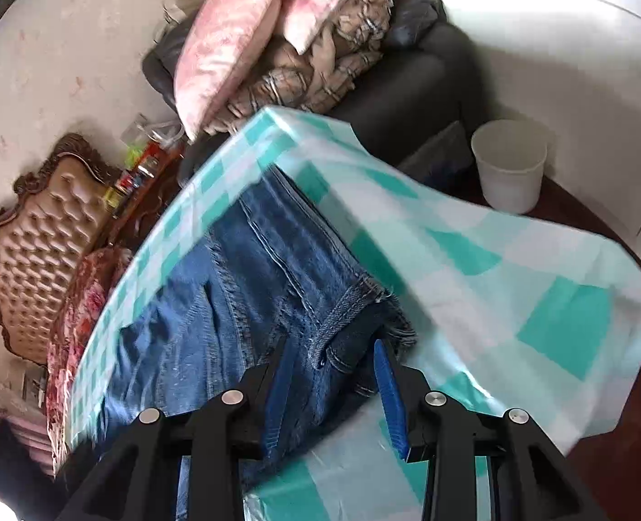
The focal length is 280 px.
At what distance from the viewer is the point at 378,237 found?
179 mm

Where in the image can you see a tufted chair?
[34,247]

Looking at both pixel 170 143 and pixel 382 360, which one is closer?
pixel 382 360

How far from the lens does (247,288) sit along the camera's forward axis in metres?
0.187

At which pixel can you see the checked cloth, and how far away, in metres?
[535,265], 0.157 metres

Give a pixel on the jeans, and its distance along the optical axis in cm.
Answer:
(240, 293), 19.0 cm

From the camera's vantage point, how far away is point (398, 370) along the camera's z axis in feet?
0.295

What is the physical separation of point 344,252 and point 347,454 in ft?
0.379

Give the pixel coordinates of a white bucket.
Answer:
(509, 165)

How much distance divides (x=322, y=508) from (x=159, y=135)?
140.2 cm

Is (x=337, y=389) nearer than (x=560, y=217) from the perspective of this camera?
Yes

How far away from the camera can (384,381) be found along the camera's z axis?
0.092 metres

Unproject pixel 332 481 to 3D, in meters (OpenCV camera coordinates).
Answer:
(0.005, 0.128, 0.126)

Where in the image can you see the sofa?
(403, 88)

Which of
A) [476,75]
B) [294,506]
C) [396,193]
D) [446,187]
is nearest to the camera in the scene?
[294,506]

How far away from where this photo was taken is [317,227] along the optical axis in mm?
178

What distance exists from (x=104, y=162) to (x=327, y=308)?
164.1 centimetres

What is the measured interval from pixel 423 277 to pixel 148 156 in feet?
4.267

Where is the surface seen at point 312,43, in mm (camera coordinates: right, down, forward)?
(-27, -529, 533)

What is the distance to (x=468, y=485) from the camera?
0.131ft

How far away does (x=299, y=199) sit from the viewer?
0.196 meters

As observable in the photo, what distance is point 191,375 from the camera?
21.5 cm
